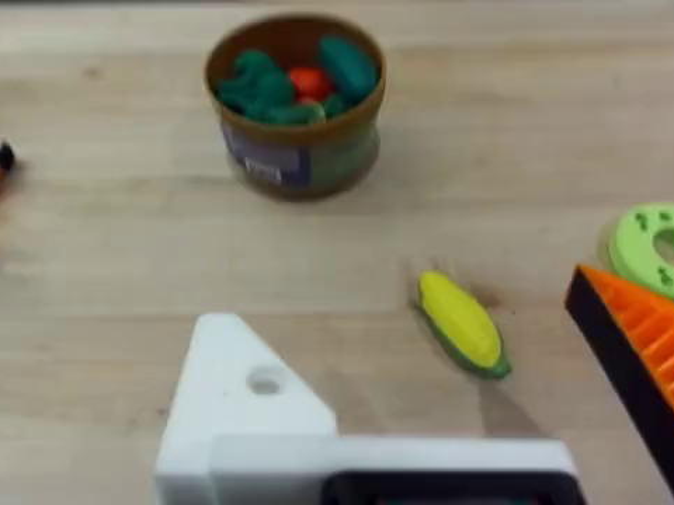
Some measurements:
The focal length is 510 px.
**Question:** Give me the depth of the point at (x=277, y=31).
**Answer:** 434 millimetres.

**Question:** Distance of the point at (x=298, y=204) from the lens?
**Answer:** The point at (x=298, y=204) sits about 445 millimetres away.

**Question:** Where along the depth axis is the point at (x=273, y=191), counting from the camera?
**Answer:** Somewhere near 441 millimetres.

